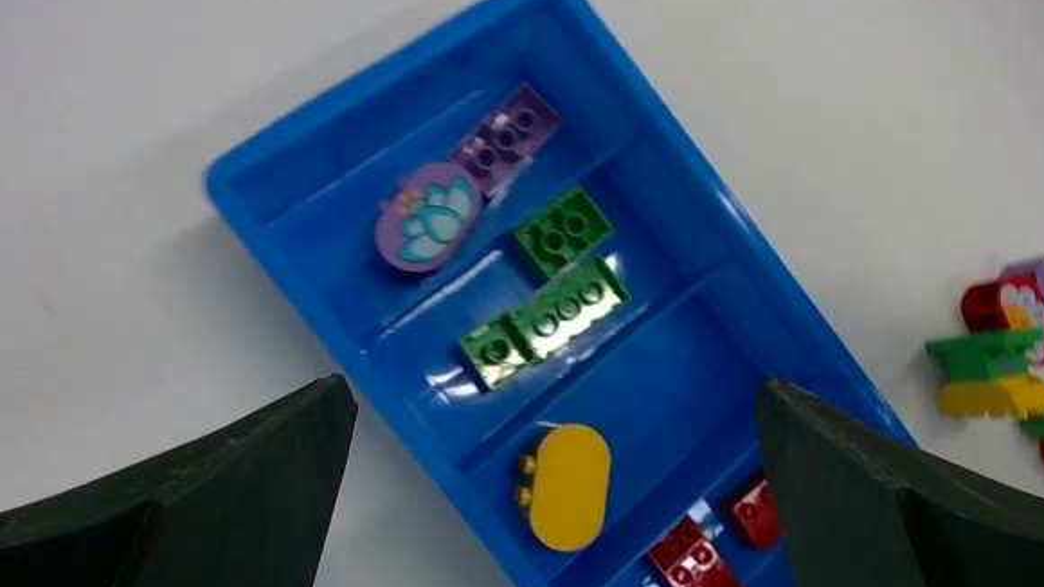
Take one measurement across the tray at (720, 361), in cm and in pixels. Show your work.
True size ≈ 19.5 cm
Opposite edges: (440, 484), (764, 238)
Size in pixels = √((764 - 440)² + (484 - 238)²) = 407 px
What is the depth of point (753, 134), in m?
0.46
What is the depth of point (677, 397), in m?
0.42
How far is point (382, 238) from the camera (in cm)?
35.3
